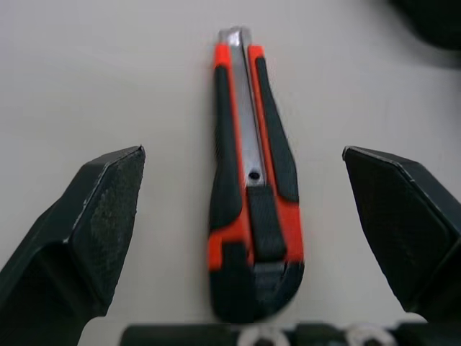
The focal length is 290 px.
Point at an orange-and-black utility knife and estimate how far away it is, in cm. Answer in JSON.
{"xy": [255, 241], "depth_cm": 11.1}
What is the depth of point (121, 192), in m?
0.076
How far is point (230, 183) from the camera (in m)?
0.125
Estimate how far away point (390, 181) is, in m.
0.072
